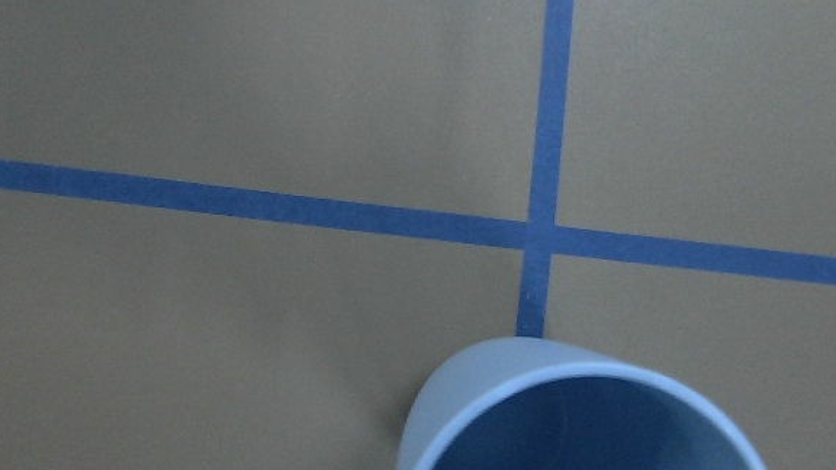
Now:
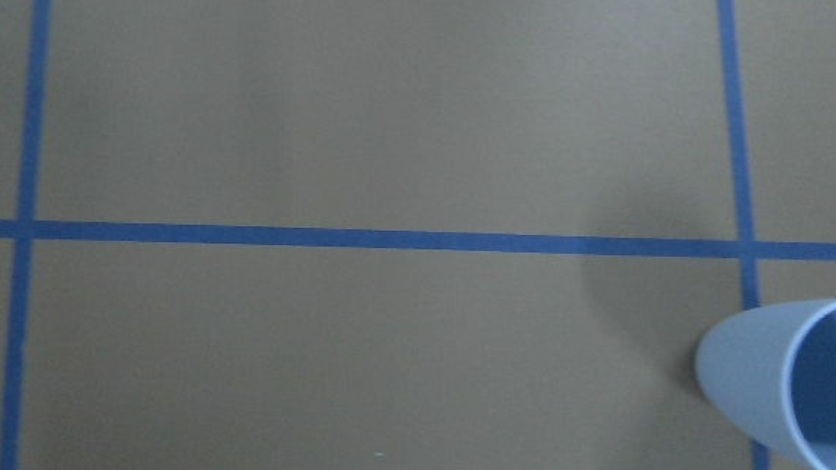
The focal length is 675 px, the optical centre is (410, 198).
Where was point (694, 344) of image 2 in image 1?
[426, 375]
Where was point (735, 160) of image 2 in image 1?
[541, 96]
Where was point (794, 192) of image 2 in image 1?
[630, 155]
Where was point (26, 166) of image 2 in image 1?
out of view
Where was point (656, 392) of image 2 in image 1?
[360, 448]
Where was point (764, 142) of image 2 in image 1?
[593, 73]
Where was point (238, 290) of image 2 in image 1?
out of view
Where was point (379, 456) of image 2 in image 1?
out of view
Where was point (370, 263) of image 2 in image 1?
out of view
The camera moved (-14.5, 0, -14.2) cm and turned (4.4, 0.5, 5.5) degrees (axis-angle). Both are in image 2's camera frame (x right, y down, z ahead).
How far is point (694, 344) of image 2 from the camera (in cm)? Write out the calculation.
Same point in image 1: (426, 375)
Lens distortion: small
Corrected for the turn = (426, 375) rotated by (-4.4, -0.5, -5.5) degrees = (440, 429)
Parallax in x = 440 - 694 = -254 px
Pixels from centre = 440 - 410 = 30 px
Depth = (focal length * move right - pixels from centre * move ahead) / parallax = (675 * (-14.5) - 30 * (-14.2)) / (-254) = (-9787.5 - (-426)) / (-254) = -9361.5 / (-254) = 36.9 cm
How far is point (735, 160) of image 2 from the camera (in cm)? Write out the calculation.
Same point in image 1: (541, 96)
Lens distortion: small
Corrected for the turn = (541, 96) rotated by (-4.4, -0.5, -5.5) degrees = (526, 137)
Parallax in x = 526 - 735 = -209 px
Pixels from centre = 526 - 410 = 116 px
Depth = (focal length * move right - pixels from centre * move ahead) / parallax = (675 * (-14.5) - 116 * (-14.2)) / (-209) = (-9787.5 - (-1647.2)) / (-209) = -8140.3 / (-209) = 38.9 cm
